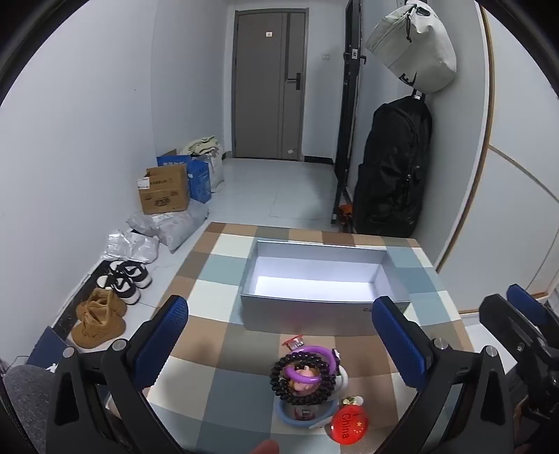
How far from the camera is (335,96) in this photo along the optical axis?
1.955 metres

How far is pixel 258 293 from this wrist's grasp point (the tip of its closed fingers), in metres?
0.155

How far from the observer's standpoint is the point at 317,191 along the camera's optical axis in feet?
5.482

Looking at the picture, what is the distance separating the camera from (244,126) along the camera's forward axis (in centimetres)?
227.3

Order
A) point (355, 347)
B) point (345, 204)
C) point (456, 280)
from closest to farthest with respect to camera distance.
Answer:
1. point (355, 347)
2. point (456, 280)
3. point (345, 204)

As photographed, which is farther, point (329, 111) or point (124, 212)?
point (329, 111)

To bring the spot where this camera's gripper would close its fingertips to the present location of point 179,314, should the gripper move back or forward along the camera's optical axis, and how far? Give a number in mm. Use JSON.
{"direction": "back", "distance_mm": 40}

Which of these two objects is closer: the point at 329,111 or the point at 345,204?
the point at 345,204

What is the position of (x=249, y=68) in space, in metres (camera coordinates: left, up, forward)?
(0.328, 1.910, 1.847)

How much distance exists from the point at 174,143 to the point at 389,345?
1.650 metres

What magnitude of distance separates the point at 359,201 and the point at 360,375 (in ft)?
1.784

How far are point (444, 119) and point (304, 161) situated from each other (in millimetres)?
2193

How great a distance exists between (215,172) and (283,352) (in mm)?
1510

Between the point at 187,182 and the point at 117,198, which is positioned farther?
the point at 187,182

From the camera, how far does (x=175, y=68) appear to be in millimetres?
1019

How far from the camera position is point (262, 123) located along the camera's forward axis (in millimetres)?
2230

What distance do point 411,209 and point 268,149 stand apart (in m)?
2.204

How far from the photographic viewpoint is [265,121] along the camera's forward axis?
2218mm

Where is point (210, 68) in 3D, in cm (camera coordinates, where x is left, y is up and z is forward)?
(65.9, 163.4, 152.2)

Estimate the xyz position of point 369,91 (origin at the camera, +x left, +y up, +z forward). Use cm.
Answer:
(-51.9, 84.4, 94.7)

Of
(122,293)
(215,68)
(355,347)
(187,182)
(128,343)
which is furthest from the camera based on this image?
(215,68)

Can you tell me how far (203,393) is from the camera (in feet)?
0.523

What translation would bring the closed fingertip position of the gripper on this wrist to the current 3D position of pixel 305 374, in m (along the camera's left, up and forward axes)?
(-0.023, -0.083, 0.029)

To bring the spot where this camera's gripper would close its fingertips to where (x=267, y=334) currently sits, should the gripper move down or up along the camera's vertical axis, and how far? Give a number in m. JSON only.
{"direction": "down", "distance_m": 0.075}

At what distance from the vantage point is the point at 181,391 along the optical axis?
0.157m

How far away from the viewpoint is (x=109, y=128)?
0.677 metres

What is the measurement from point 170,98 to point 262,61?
53.01 inches
